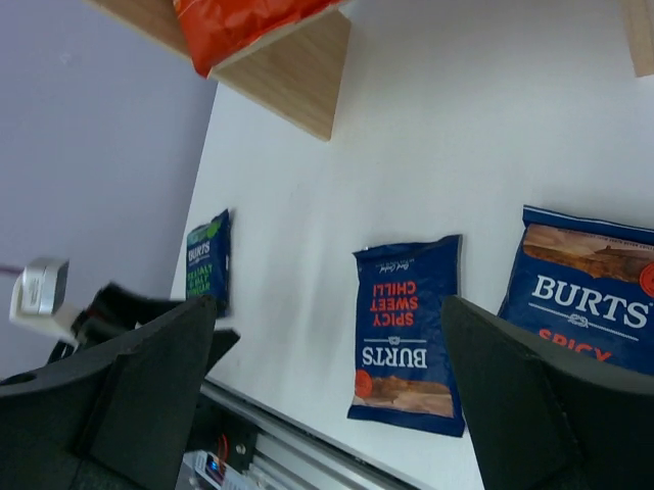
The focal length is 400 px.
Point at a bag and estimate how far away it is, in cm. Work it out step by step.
Pixel: (405, 387)
Endpoints: (402, 244), (405, 426)
Apparent size = √((405 - 402)² + (426 - 244)²) = 182 px
Real size ≈ 19.3 cm
Depth = focal length · real size / apparent size = 400 · 19.3 / 182 = 42.4 cm
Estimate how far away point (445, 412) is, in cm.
37.9
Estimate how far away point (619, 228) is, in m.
0.31
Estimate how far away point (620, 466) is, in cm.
6.0
